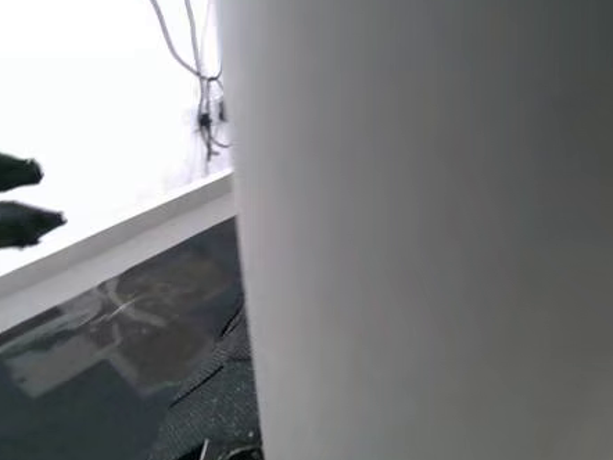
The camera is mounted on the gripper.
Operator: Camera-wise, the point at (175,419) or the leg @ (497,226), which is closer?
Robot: the leg @ (497,226)
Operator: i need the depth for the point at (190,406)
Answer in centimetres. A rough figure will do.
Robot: 7 centimetres
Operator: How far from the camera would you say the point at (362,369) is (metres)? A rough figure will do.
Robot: 0.05 metres
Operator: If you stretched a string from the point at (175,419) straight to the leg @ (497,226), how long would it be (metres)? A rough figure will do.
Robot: 0.05 metres
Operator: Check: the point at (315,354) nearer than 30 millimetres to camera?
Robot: no
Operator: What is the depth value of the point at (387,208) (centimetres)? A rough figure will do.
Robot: 4 centimetres
